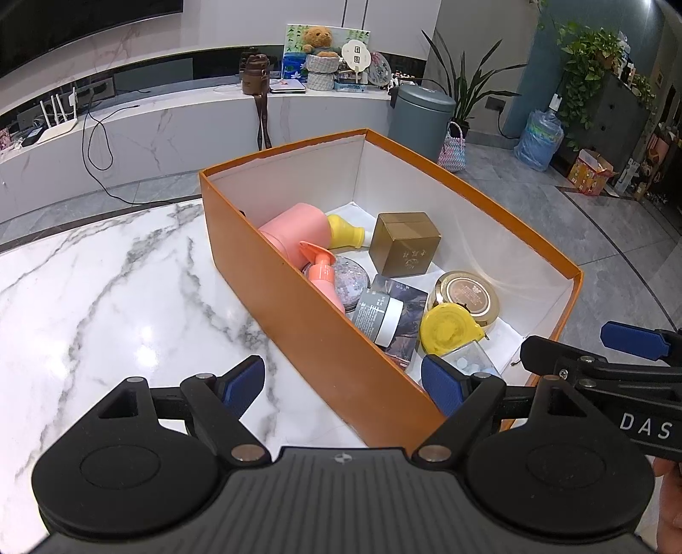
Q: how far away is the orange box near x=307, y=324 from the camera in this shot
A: about 194 millimeters
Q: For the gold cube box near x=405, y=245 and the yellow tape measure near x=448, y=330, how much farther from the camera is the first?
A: about 46 millimeters
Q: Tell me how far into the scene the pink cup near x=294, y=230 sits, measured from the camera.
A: about 294 millimeters
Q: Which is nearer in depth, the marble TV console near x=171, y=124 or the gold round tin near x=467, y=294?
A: the gold round tin
